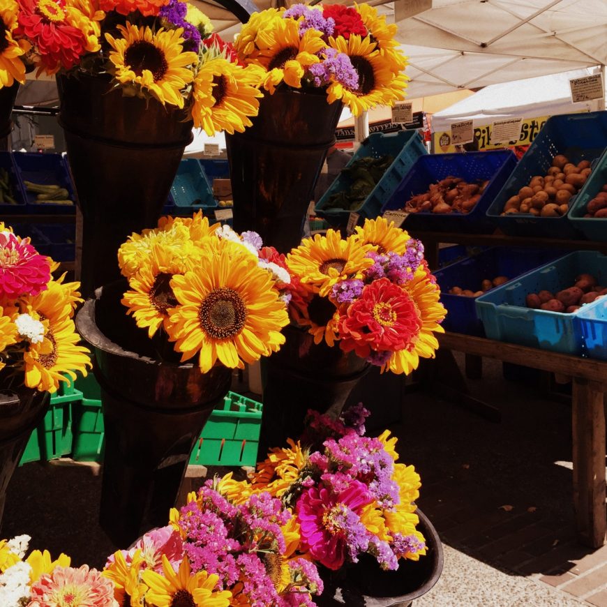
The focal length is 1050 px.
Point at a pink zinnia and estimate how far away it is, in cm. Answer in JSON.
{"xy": [333, 523], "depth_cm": 119.9}
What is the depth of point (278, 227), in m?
1.453
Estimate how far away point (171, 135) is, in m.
1.289
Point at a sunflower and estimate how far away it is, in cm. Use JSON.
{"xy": [227, 309], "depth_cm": 116.8}
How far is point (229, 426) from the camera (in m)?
1.705
